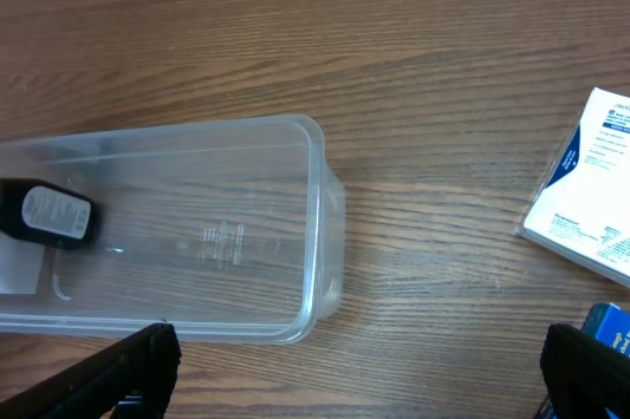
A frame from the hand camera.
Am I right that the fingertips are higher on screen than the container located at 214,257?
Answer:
No.
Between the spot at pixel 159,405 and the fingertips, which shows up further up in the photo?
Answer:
In the photo, the fingertips appear further up.
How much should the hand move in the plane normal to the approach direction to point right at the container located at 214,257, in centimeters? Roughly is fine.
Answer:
Shift 12 centimeters to the left and 11 centimeters down.
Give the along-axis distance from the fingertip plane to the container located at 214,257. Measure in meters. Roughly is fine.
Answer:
Looks like 0.21 meters.
